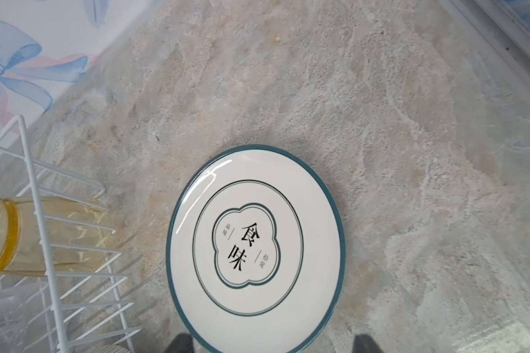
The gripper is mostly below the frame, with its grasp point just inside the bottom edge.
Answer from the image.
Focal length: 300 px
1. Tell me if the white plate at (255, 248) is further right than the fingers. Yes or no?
No.
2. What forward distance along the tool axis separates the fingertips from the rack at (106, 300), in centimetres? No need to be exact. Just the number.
20
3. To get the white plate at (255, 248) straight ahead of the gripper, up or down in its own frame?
down
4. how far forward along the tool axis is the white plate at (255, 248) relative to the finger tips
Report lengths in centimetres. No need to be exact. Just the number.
16
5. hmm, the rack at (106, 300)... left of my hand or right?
left
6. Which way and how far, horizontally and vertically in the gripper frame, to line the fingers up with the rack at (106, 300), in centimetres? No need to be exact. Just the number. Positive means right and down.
(-19, 19)
